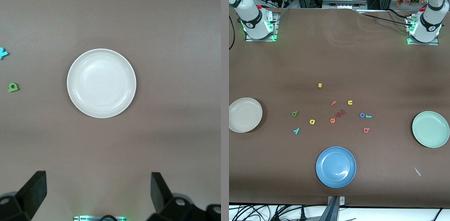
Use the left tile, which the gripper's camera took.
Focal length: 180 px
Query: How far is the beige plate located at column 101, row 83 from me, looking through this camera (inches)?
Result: Approx. 20.8 in
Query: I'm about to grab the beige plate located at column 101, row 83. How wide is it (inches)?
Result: Approx. 7.9 in
